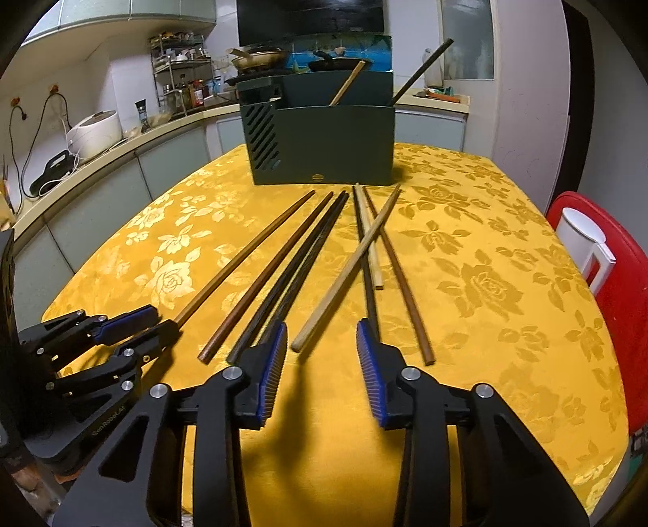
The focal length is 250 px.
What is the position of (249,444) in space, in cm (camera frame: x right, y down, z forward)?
(-3.9, 9.7, 10.6)

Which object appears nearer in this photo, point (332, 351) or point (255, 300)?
point (332, 351)

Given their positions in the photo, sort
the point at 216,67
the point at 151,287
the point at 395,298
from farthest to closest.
1. the point at 216,67
2. the point at 151,287
3. the point at 395,298

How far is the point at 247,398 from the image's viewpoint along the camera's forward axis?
0.069 m

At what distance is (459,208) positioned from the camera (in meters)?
0.279

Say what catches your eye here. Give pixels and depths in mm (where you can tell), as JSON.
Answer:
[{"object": "kitchen counter", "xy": [121, 150], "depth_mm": 579}, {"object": "pale chopstick", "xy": [344, 272], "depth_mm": 189}, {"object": "red stool", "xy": [622, 297]}, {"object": "white jug", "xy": [583, 239]}, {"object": "rice cooker", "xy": [94, 132]}, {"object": "chopsticks", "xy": [283, 276], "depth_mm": 199}]

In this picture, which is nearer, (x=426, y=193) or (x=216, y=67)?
(x=426, y=193)

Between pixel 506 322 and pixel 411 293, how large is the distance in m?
0.083

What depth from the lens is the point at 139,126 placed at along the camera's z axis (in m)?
0.865

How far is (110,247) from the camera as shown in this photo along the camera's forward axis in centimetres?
27.1

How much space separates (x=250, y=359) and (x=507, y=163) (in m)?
0.903

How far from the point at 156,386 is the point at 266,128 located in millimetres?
330

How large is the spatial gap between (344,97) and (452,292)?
0.289 meters

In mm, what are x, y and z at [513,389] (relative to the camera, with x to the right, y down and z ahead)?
(125, 80, 111)

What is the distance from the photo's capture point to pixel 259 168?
13.53 inches

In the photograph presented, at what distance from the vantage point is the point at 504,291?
0.173 metres

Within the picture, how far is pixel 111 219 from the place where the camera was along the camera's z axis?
613 mm

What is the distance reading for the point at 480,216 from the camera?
0.265 metres
